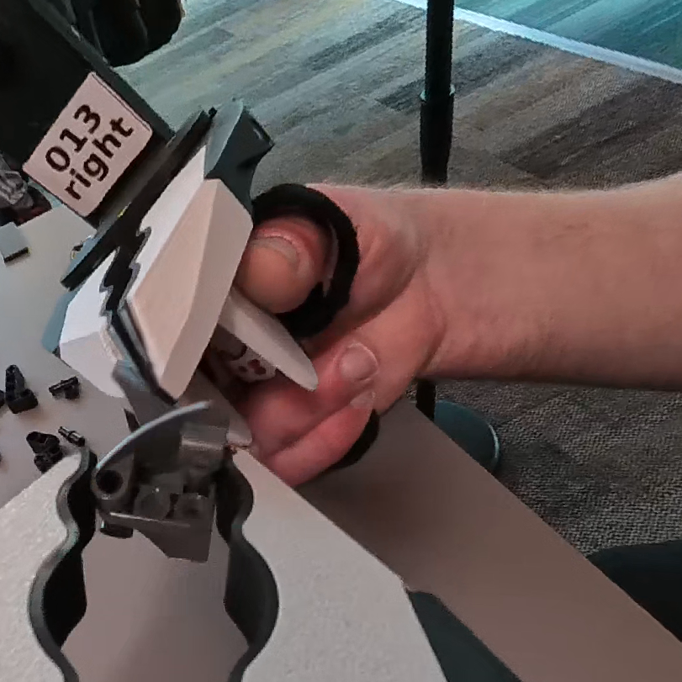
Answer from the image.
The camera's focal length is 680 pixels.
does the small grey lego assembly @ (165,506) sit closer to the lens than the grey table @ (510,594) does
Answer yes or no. yes
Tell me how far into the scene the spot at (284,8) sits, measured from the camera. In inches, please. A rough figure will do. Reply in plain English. From the lens, the spot at (284,8) is about 119 inches away.
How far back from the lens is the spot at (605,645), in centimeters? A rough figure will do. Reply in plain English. The spot at (605,645) sits 22 centimeters from the camera.
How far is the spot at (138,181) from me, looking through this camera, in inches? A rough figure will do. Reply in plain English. Looking through the camera, the spot at (138,181) is about 10 inches away.
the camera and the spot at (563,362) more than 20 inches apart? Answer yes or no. no
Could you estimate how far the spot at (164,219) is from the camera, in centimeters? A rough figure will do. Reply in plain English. The depth of the spot at (164,219) is 17 centimeters.
